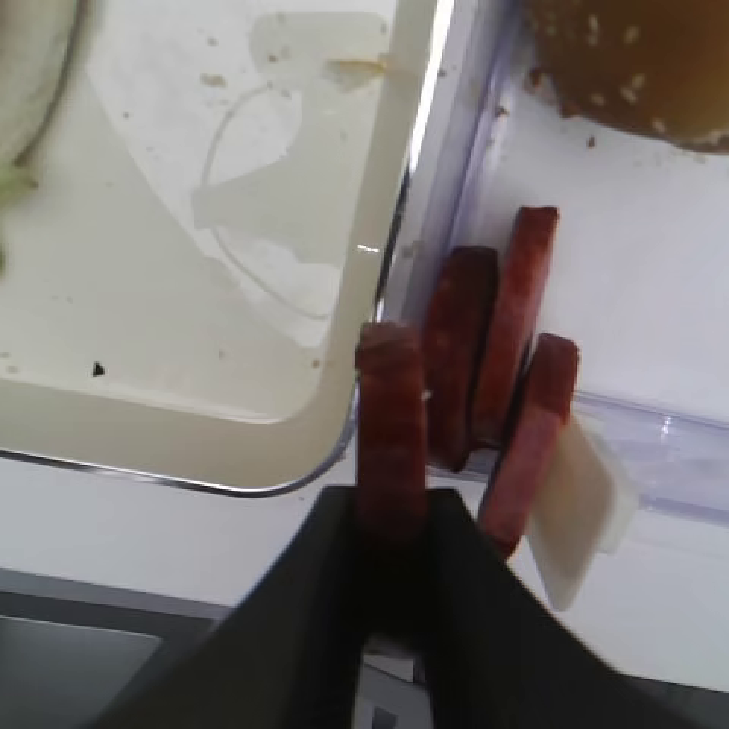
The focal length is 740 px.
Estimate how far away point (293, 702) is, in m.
0.065
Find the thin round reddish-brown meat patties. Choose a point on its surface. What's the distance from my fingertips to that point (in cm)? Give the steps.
Where the fingertips would meet: at (392, 546), depth ≈ 11.9 cm
Thin round reddish-brown meat patties: at (392, 433), depth ≈ 10.2 cm
Forward = object depth − fingertip depth = 10.2 − 11.9 = -1.7 cm
Right of the fingertips ≈ 0.0 cm
Down from the fingertips ≈ -2.0 cm
Distance = √(forward² + right² + down²) = √((-1.7)² + 0.0² + (-2.0)²) = 2.6 cm
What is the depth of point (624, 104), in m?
0.131
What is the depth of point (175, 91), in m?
0.192
